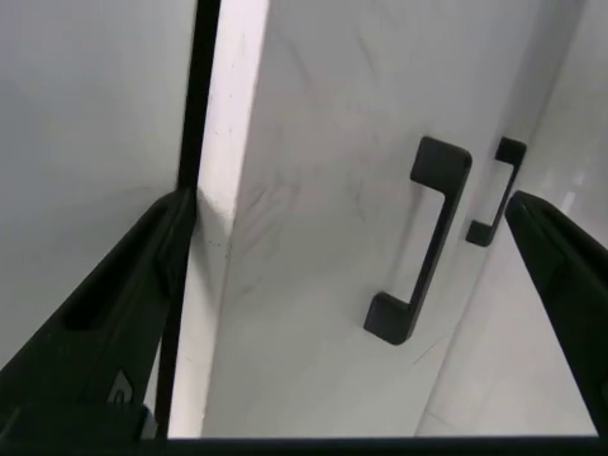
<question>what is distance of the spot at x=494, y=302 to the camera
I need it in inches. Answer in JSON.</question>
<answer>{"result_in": 22.0}</answer>
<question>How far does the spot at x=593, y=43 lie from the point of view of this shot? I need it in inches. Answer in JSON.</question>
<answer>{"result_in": 16.9}</answer>
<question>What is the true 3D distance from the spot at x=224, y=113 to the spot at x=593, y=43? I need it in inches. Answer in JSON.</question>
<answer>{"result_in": 19.1}</answer>
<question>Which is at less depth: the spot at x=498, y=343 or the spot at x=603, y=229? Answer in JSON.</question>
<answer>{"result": "spot at x=603, y=229"}</answer>
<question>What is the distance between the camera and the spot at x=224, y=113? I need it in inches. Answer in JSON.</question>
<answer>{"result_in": 4.7}</answer>
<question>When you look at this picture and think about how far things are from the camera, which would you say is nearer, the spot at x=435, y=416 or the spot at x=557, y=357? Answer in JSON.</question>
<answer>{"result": "spot at x=557, y=357"}</answer>
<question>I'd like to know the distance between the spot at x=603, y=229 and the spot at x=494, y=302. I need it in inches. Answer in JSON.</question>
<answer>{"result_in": 6.4}</answer>
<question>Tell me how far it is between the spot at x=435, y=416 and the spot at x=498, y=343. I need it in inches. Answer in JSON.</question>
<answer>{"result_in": 6.3}</answer>
